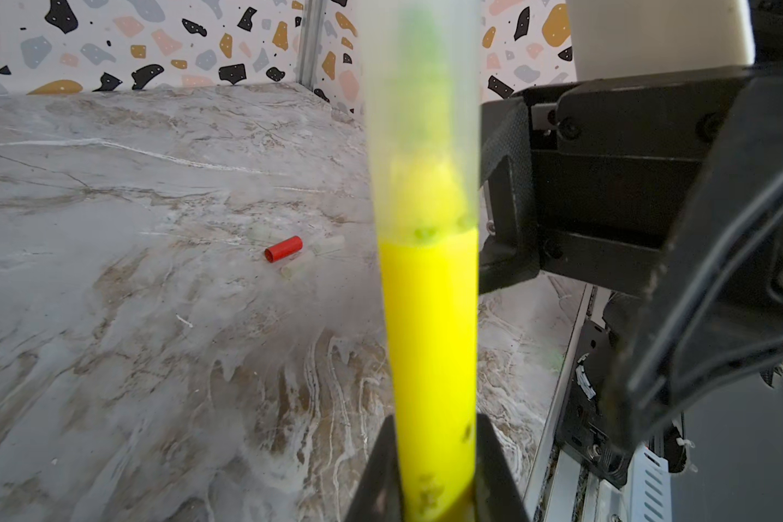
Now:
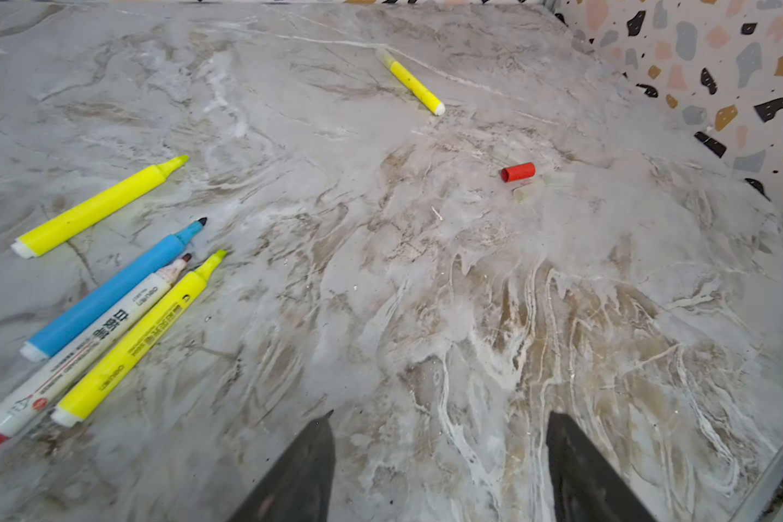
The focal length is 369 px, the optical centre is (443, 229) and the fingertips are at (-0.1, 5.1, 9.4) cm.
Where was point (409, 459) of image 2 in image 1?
out of view
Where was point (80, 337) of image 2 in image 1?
out of view
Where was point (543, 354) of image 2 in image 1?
[332, 431]
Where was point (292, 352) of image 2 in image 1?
out of view
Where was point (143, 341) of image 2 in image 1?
out of view
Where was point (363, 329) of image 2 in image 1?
[71, 514]
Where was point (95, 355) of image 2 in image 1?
out of view
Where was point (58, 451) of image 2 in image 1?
out of view
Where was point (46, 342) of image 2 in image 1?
out of view
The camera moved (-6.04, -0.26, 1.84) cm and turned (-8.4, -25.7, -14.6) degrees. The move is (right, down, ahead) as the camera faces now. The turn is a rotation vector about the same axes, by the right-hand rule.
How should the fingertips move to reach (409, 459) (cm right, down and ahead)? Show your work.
Match in image 1: out of view, so can't triangulate
Depth by eye ≈ 23.9 cm
Right of the camera ≈ -2.2 cm
Down from the camera ≈ 13.8 cm
From the fingertips = (right, down, depth) - fingertips = (-2.2, 13.8, 23.9) - (-0.1, 5.1, 9.4) = (-2.1, 8.7, 14.5) cm
Between the fingers? no
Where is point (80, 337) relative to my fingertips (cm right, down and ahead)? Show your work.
Match in image 1: out of view, so can't triangulate
Depth by eye ≈ 22.1 cm
Right of the camera ≈ -21.8 cm
Down from the camera ≈ 6.0 cm
From the fingertips = (right, down, depth) - fingertips = (-21.8, 6.0, 22.1) - (-0.1, 5.1, 9.4) = (-21.7, 0.9, 12.7) cm
Between the fingers? no
